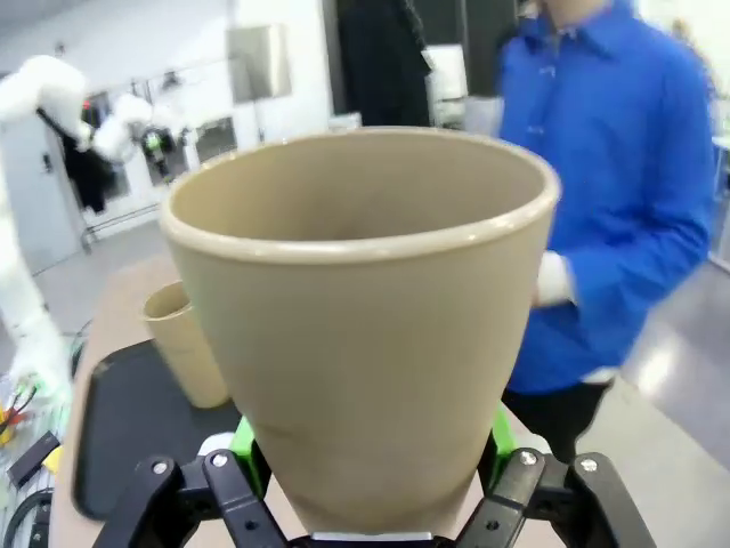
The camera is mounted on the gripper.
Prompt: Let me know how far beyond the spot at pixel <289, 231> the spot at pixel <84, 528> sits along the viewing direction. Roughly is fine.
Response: 23 cm

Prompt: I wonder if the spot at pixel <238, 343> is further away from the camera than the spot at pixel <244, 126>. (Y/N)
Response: N

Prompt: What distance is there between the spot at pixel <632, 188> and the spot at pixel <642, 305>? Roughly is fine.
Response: 16 cm

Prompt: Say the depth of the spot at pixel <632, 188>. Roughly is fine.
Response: 48 cm

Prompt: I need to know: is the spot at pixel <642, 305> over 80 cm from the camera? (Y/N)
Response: N

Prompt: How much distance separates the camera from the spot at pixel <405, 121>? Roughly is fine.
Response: 209 cm

